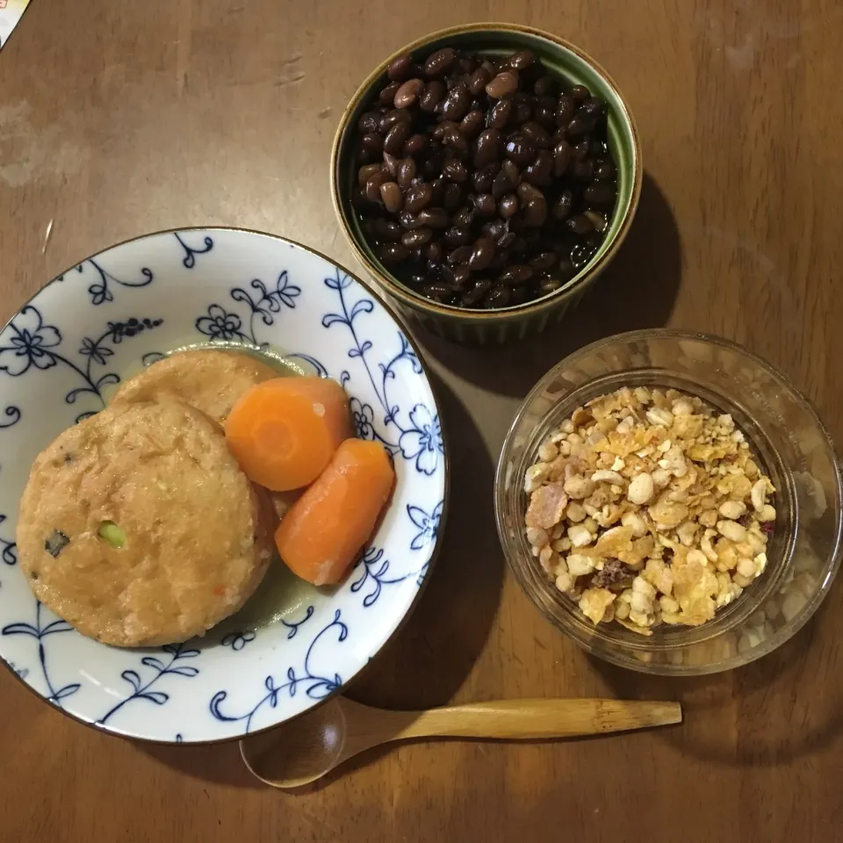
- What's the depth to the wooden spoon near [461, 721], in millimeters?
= 377
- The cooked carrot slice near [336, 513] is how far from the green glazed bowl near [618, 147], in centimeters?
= 15.0
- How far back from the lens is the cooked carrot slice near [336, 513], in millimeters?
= 365
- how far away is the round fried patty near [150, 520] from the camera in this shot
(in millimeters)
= 365
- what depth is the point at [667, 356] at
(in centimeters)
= 37.9
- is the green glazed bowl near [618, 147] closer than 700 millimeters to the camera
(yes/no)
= Yes
